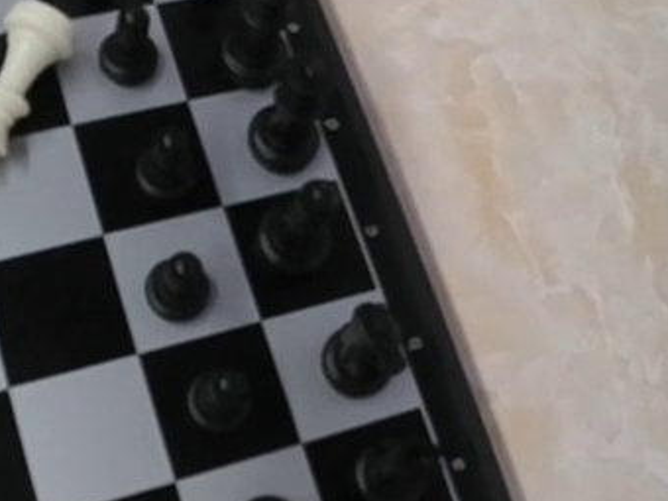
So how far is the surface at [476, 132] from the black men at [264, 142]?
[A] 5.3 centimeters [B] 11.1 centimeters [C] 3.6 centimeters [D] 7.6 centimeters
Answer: D
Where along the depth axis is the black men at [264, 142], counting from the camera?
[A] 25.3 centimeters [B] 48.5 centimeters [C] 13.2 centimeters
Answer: A
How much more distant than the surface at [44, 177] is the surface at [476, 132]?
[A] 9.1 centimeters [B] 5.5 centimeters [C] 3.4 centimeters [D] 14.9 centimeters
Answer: B
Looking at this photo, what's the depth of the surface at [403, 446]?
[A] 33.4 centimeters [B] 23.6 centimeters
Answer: B
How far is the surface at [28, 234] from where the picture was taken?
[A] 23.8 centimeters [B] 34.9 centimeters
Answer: A
